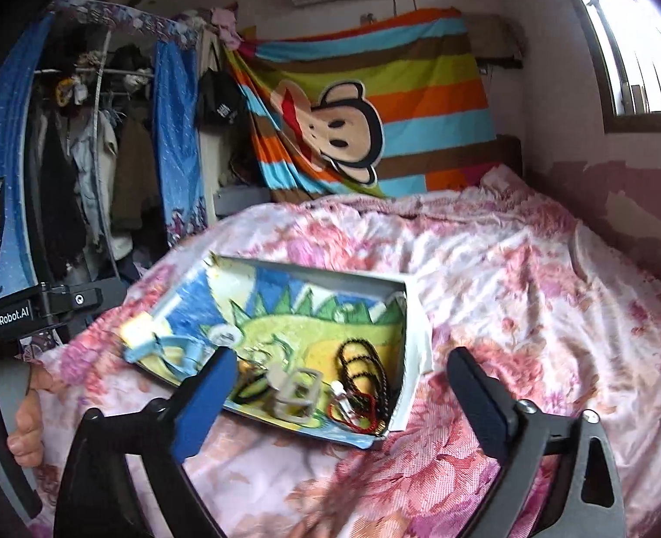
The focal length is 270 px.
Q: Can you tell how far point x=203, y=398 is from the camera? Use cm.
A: about 7.6 cm
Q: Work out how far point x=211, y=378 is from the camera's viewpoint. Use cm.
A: about 8.4 cm
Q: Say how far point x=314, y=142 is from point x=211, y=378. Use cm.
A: about 154.6 cm
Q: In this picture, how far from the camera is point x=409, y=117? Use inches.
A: about 53.9 in
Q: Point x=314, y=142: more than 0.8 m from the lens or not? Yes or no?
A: yes
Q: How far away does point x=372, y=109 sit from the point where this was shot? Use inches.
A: about 54.0 in
